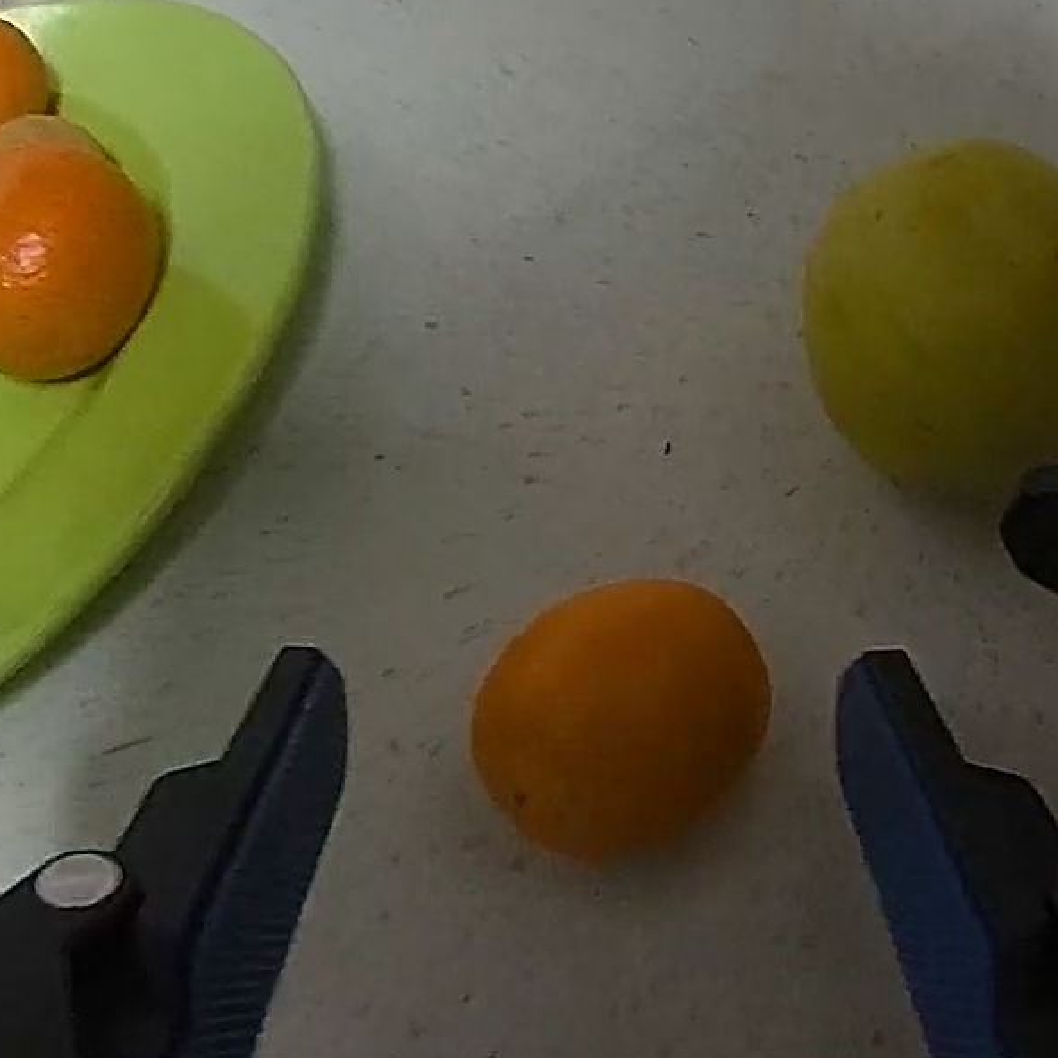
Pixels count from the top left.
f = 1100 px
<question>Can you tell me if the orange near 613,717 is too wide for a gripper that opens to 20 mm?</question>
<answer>yes</answer>
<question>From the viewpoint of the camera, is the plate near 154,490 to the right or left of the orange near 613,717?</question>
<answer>left</answer>
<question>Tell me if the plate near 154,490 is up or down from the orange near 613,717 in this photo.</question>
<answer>up</answer>
